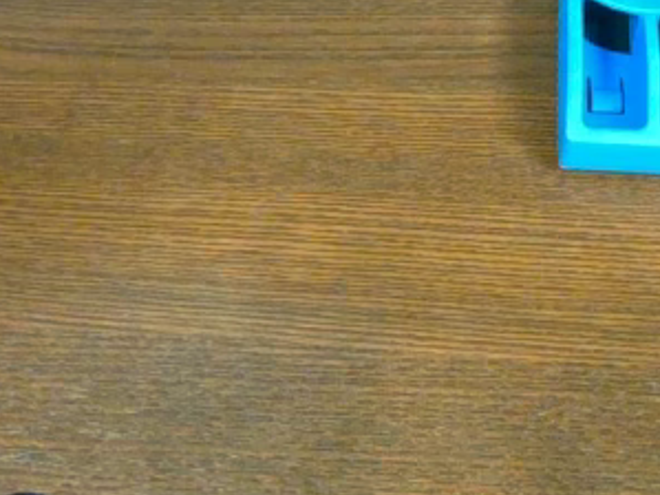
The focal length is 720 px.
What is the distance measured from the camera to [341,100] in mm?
251

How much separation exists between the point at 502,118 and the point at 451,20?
49mm

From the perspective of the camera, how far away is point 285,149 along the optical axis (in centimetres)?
24.4

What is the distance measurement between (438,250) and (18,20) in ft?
0.636

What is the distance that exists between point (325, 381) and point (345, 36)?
13.2 cm

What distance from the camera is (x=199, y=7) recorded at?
286 millimetres

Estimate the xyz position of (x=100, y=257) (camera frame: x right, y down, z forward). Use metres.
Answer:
(-0.070, 0.003, 0.233)

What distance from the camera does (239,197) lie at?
0.777ft

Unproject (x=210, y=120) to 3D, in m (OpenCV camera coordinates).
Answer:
(-0.040, -0.044, 0.256)

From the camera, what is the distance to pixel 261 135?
24.8cm

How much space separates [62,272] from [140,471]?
2.79 inches

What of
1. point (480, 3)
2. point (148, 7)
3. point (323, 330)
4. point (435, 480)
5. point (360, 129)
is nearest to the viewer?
point (435, 480)

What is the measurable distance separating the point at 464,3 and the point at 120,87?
12.9 cm

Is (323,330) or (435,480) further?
(323,330)

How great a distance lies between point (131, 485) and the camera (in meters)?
0.195

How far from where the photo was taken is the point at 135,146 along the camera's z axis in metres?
0.254

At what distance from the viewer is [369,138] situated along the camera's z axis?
24.1 centimetres

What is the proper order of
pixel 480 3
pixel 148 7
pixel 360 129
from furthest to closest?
pixel 148 7
pixel 480 3
pixel 360 129

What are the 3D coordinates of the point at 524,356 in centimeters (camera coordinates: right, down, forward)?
(5.4, 3.0, 19.4)

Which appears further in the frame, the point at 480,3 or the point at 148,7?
the point at 148,7

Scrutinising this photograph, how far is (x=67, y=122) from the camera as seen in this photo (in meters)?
0.265

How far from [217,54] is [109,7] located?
0.054m

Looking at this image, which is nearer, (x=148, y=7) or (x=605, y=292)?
(x=605, y=292)
